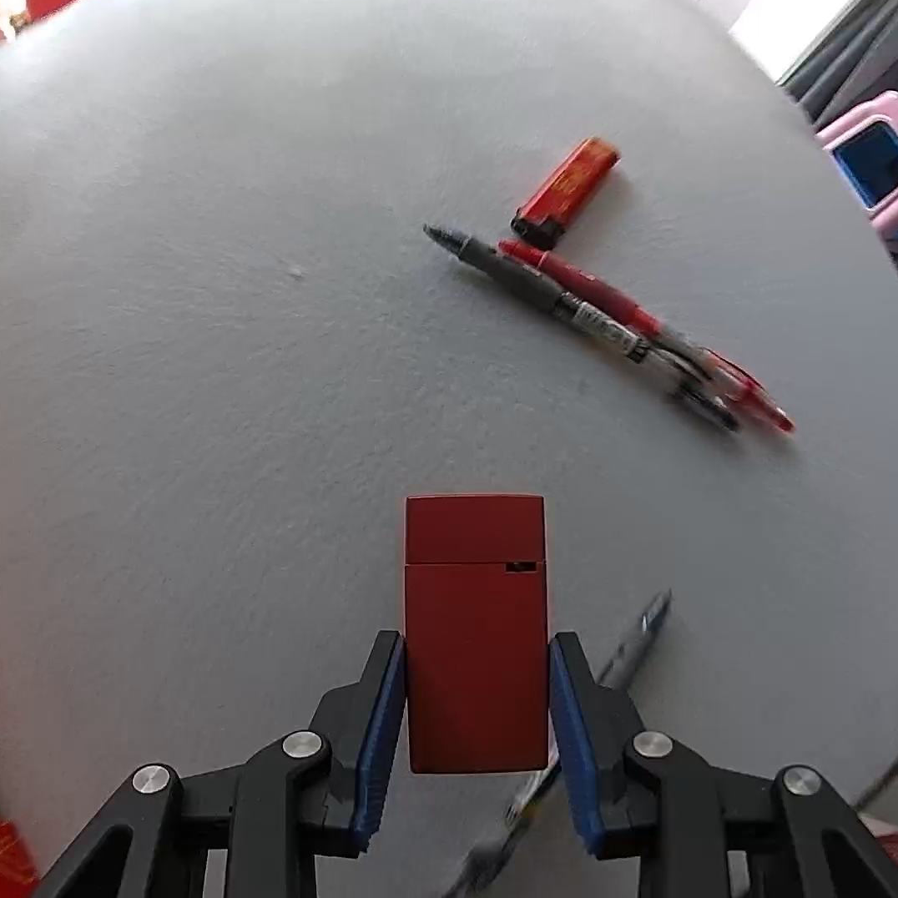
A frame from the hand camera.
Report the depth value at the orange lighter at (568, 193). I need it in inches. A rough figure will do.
7 in.

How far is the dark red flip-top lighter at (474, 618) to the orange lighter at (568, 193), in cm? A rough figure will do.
16 cm.

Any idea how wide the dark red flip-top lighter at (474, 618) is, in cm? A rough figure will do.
3 cm.

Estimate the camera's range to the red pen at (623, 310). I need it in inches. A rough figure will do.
6 in.

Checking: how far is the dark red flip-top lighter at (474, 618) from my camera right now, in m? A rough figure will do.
0.11 m.

